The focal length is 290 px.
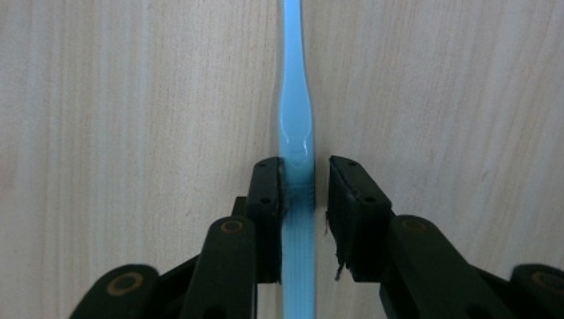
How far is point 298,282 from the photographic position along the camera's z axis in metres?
0.116

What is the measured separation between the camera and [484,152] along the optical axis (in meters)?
0.112

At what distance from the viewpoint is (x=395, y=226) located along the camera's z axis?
6.8cm

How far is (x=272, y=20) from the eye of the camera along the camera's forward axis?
0.331ft

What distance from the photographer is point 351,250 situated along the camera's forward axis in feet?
0.237

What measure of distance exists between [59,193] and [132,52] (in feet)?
0.202

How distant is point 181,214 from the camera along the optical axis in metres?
0.114

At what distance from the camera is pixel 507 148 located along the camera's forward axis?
11.1cm

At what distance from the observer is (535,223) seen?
0.386ft

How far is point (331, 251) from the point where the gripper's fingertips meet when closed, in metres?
0.032

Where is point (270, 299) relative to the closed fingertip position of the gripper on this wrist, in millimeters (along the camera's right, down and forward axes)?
(-14, 50, 5)

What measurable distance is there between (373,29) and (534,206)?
0.097 meters

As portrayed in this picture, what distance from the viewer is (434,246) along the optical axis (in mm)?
61

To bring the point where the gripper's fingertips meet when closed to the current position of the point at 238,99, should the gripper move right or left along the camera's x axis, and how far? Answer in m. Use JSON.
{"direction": "left", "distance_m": 0.025}

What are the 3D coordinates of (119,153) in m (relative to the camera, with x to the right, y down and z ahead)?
(-0.062, -0.002, 0.109)

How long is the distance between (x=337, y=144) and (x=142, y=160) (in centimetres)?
7.4

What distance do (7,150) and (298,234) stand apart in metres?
0.113

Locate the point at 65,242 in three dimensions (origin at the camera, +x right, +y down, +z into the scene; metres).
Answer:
(-0.087, 0.033, 0.115)

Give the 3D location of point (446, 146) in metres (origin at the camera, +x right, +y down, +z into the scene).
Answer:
(0.063, -0.005, 0.111)

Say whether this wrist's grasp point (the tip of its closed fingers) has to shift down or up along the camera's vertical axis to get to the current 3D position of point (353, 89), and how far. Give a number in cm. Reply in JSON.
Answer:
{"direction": "up", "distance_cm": 3.3}

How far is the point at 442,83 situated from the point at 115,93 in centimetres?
12.0

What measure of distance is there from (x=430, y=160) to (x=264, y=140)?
0.065 m
